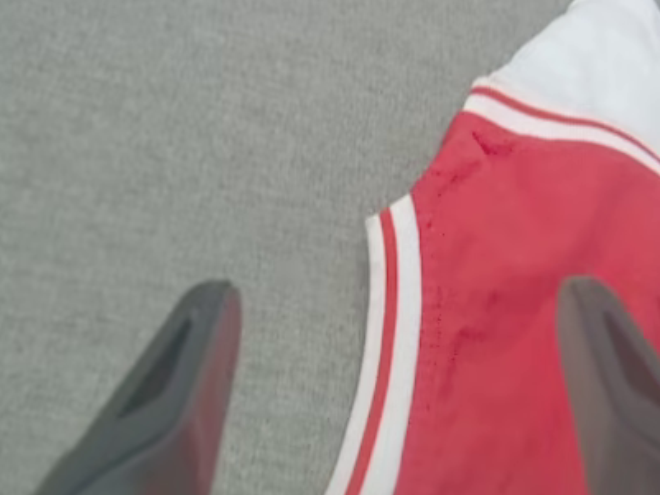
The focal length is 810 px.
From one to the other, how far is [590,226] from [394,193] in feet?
0.21

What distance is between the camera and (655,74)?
12.94 inches

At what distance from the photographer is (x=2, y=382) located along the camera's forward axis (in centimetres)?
20.2

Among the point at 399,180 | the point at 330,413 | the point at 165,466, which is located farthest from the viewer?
the point at 399,180

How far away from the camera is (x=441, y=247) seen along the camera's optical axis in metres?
0.24

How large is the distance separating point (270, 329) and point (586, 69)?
0.594ft

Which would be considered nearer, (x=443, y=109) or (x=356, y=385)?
(x=356, y=385)

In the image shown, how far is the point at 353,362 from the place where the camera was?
22.2cm

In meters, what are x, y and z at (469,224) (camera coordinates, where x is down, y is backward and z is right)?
(-0.008, -0.242, 0.042)

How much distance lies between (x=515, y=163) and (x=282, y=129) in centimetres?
7.9

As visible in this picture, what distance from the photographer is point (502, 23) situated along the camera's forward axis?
13.80 inches

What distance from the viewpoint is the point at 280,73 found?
29.2 cm

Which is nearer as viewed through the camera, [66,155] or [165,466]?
[165,466]

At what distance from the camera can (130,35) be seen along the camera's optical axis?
0.29m

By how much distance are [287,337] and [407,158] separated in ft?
0.28

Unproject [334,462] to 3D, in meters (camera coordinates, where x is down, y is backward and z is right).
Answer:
(0.053, -0.204, 0.001)

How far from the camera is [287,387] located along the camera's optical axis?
0.701ft

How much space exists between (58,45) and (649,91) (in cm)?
22.4

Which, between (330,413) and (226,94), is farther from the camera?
(226,94)

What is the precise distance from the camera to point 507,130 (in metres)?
0.28

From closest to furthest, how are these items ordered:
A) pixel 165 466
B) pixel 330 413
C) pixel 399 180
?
pixel 165 466 → pixel 330 413 → pixel 399 180

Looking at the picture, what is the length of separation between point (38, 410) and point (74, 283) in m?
0.04

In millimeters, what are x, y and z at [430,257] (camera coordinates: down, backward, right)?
(2, -234, 29)
